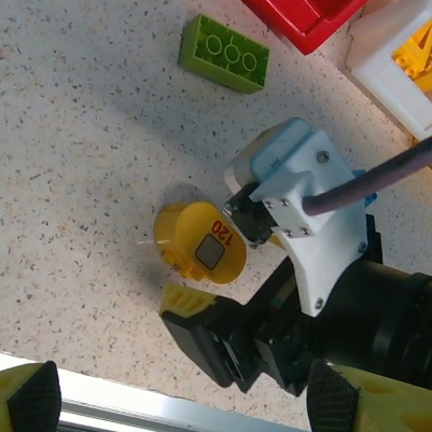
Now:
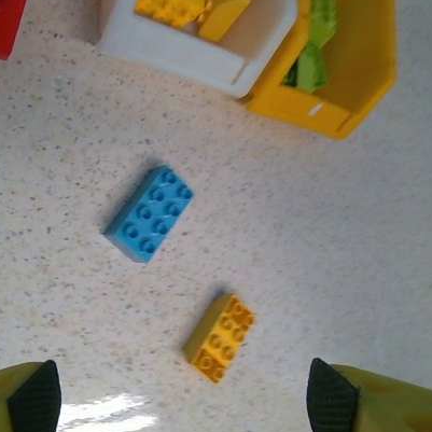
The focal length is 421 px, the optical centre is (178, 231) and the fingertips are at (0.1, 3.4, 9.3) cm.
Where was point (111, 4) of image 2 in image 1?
[377, 44]
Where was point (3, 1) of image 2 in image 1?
[332, 18]
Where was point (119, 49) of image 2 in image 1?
[369, 74]
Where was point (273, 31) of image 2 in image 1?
out of view
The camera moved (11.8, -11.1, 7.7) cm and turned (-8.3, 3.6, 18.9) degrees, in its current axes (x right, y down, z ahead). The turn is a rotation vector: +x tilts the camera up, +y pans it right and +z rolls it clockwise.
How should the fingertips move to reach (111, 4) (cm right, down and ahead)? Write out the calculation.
In image 1: (377, 44)
Lens distortion: small
Without the rotation = (377, 44) rotated by (8.3, -3.6, -18.9) degrees = (277, -84)
Disparity in x = 277 - 111 = 166 px
Pixels from centre = 277 - 178 = 99 px
Depth = (focal length * move right - pixels from centre * move ahead) / disparity = (421 * 11.8 - 99 * 7.7) / 166 = (4967.8 - 762.3) / 166 = 4205.5 / 166 = 25.3 cm
Right of the camera = (x - centre x) * depth / focal length = (111 - 178) * 25.3 / 421 = -4.0 cm
Down from the camera = (y - centre y) * depth / focal length = (4 - 231) * 25.3 / 421 = -13.6 cm
From the fingertips = (right, down, depth) - fingertips = (-4.0, -13.6, 25.3) - (0.1, 3.4, 9.3) = (-4.1, -17.0, 16.0) cm
Between the fingers? no
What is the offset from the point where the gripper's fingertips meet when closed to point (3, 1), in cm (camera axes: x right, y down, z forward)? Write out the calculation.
In image 1: (332, 18)
Lens distortion: small
Without the rotation = (332, 18) rotated by (8.3, -3.6, -18.9) degrees = (223, -99)
Disparity in x = 223 - 3 = 220 px
Pixels from centre = 223 - 178 = 45 px
Depth = (focal length * move right - pixels from centre * move ahead) / disparity = (421 * 11.8 - 45 * 7.7) / 220 = (4967.8 - 346.5) / 220 = 4621.3 / 220 = 21.0 cm
Right of the camera ~ -8.9 cm
Down from the camera ~ -11.6 cm
From the fingertips = (right, down, depth) - fingertips = (-8.9, -11.6, 21.0) - (0.1, 3.4, 9.3) = (-9.0, -15.0, 11.7) cm
Between the fingers? no
